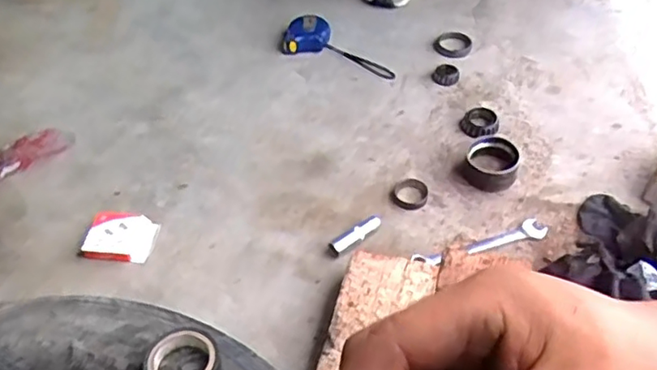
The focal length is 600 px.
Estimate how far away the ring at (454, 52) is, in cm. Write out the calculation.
Opposite edges: (432, 45), (472, 45)
Actual span ~ 7.3 cm
Span in the image = 472 - 432 = 40 px
Depth = focal length * actual span / span in the image = 600 * 7.3 / 40 = 109.5 cm
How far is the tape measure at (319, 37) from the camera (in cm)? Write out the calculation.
Opposite edges: (280, 45), (395, 74)
Actual span ~ 20.8 cm
Span in the image = sqrt((395 - 280)**2 + (74 - 45)**2) = 119 px
Depth = focal length * actual span / span in the image = 600 * 20.8 / 119 = 104.9 cm
